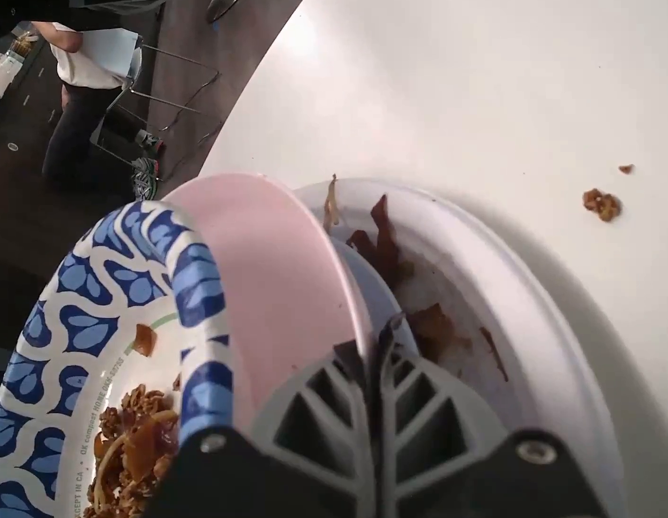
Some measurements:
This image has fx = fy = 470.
[request] Could you figure out which of the pink plate seen at (x=285, y=292) and point (x=49, y=191) is farther away?
[reply] Point (x=49, y=191)
[request] Report the depth value at point (x=572, y=396).
[reply] 10.8 centimetres
[request] which is deeper point (x=622, y=322) or point (x=343, y=205)
[reply] Point (x=343, y=205)
